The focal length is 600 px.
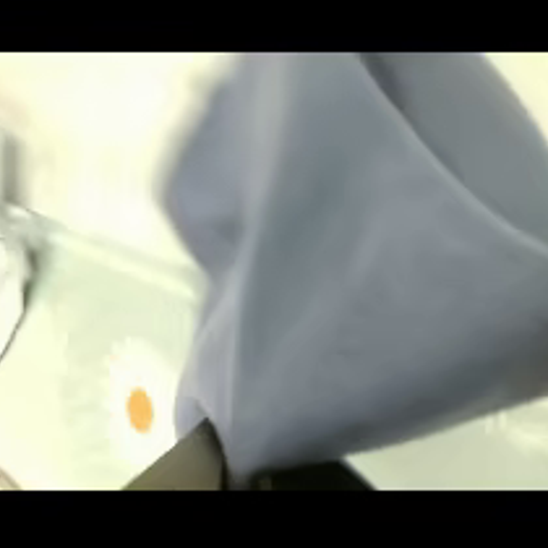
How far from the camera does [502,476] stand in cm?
30.7

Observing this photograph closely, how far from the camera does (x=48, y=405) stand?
645 millimetres

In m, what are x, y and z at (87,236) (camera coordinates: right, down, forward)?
(-0.181, -0.037, 0.573)

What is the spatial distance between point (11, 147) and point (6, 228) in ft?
0.301

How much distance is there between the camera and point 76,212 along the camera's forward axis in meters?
0.584

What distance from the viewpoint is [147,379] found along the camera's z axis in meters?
0.517

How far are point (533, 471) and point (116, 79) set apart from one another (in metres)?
0.438

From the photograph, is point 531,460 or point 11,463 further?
point 11,463

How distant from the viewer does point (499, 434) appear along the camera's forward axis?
0.306 m

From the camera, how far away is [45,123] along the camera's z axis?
24.28 inches

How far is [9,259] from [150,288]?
0.252 meters

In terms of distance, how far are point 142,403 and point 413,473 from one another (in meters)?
0.271

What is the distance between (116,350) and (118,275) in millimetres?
72

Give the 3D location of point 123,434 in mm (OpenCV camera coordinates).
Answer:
(-140, 150, 547)

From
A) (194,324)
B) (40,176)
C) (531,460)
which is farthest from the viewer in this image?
(40,176)

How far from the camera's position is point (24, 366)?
67.9 cm

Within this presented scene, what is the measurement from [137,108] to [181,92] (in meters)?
0.063

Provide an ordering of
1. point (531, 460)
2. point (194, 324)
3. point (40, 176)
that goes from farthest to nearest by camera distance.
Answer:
point (40, 176) → point (194, 324) → point (531, 460)

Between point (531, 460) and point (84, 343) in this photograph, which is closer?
point (531, 460)

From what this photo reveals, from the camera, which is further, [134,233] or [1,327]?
[1,327]

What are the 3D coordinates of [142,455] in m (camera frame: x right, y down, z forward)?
(-0.119, 0.164, 0.527)

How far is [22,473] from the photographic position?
0.694 m

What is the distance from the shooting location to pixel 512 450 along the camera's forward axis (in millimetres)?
302
